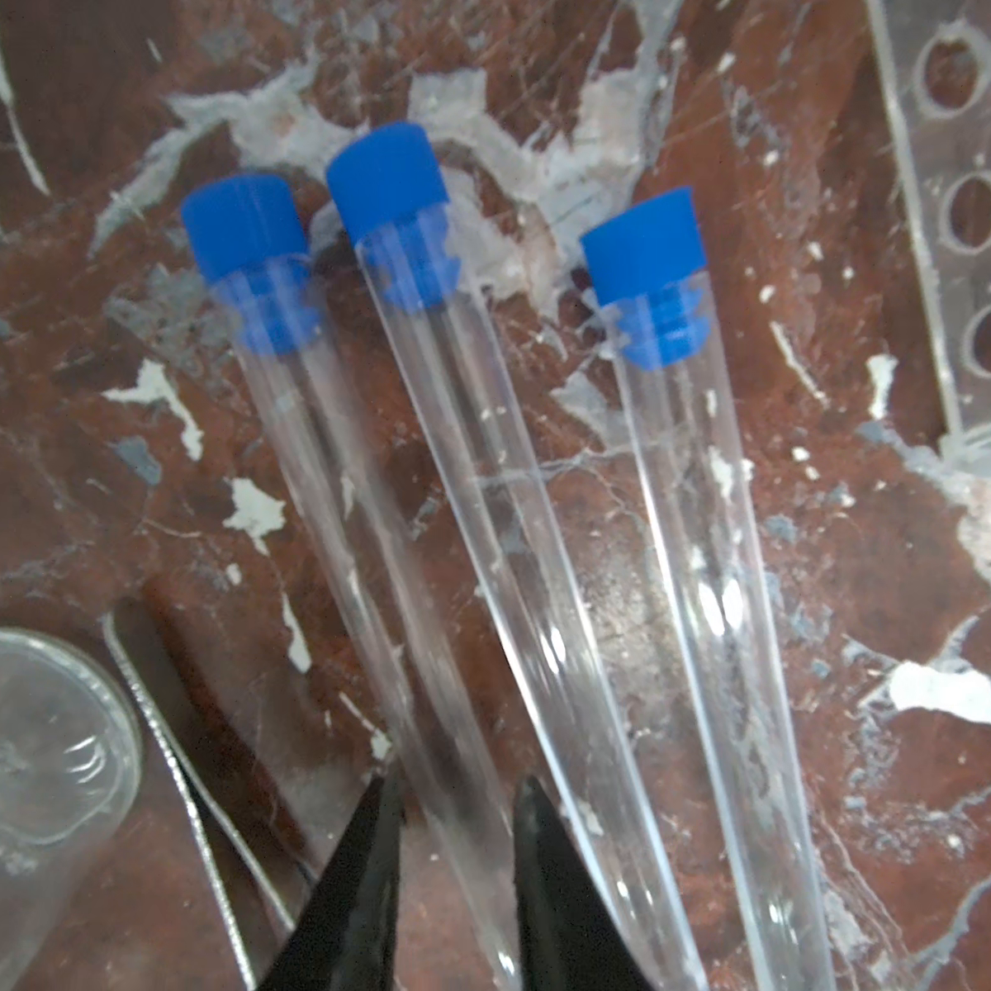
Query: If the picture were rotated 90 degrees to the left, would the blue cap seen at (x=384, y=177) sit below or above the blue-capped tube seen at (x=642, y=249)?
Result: below
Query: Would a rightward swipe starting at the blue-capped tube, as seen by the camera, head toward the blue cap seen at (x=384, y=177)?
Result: no
